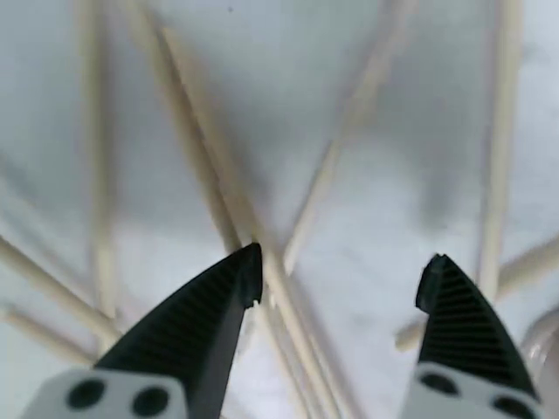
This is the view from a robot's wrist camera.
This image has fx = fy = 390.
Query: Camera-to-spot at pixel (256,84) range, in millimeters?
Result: 110mm
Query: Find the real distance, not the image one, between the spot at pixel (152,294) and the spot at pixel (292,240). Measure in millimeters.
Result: 51mm
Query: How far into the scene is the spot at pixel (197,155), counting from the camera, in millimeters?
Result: 117mm
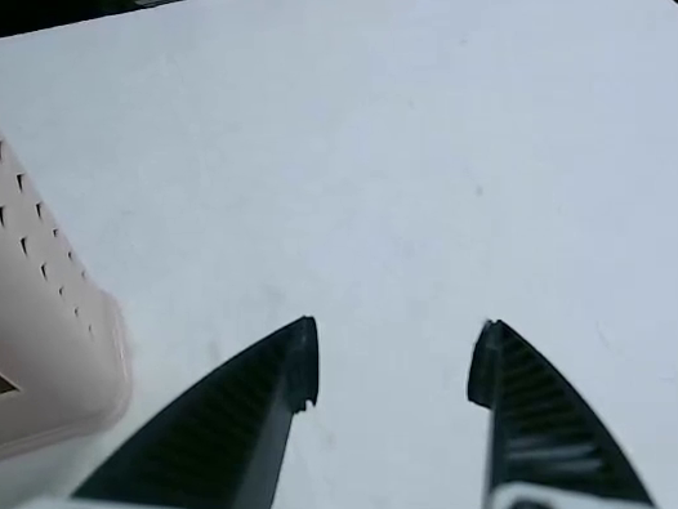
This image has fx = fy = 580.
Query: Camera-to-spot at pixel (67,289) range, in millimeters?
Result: 223mm
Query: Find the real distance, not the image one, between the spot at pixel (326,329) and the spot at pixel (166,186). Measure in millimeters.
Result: 127mm
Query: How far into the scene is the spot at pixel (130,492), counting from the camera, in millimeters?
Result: 83mm
